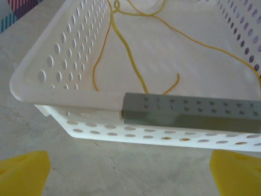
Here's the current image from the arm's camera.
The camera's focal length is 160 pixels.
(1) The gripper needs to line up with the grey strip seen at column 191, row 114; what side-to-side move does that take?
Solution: That's 2.8 centimeters to the right.
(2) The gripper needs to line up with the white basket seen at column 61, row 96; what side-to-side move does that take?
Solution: That's 3.5 centimeters to the left.
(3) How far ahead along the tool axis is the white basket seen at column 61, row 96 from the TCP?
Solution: Roughly 0.7 centimeters.
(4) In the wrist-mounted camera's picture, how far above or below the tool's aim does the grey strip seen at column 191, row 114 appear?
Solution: 3.4 centimeters up relative to the gripper axis.
